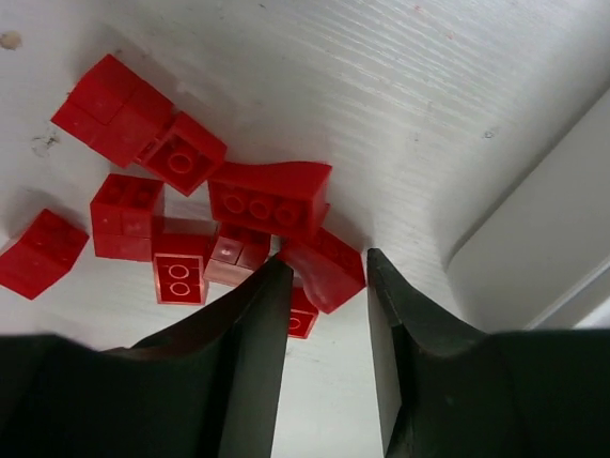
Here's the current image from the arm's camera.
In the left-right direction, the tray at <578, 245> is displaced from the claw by 0.067 m right.
